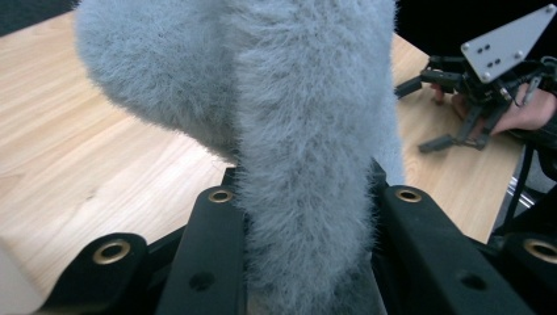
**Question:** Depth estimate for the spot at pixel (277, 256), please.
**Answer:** It's 7.2 centimetres away.

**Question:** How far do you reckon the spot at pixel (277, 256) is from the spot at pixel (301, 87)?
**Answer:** I get 4.3 centimetres.

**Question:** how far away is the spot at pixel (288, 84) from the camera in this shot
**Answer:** 7.0 centimetres, roughly.

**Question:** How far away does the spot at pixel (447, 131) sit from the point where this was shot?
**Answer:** It's about 41.9 centimetres away.

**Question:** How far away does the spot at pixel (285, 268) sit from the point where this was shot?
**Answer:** Looks like 7.2 centimetres.

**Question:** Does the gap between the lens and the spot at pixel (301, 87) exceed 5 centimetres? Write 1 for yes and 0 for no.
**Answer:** 1

